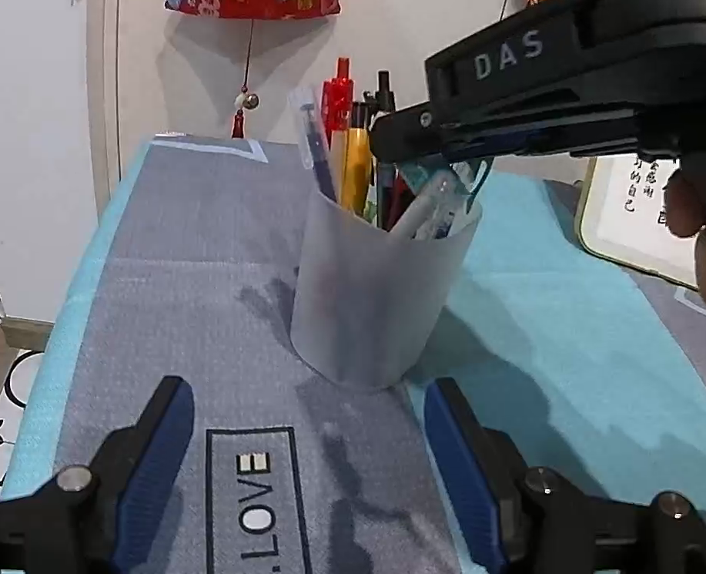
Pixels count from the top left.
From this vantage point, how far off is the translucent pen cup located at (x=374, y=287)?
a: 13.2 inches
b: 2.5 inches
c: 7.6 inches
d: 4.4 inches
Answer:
c
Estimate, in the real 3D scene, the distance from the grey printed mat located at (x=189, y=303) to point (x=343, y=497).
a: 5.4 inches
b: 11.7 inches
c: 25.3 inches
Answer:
a
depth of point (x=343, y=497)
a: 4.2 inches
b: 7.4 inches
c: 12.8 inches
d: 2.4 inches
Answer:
b
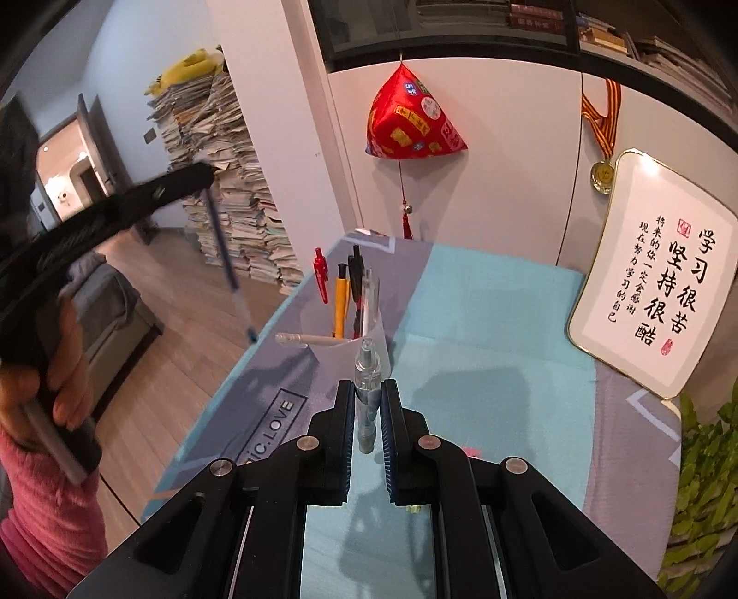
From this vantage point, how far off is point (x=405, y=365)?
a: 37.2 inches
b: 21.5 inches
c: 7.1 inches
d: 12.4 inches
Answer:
d
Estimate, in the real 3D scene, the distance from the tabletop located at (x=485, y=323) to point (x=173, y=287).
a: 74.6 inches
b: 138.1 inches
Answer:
a
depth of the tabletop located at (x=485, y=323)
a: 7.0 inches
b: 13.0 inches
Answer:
b
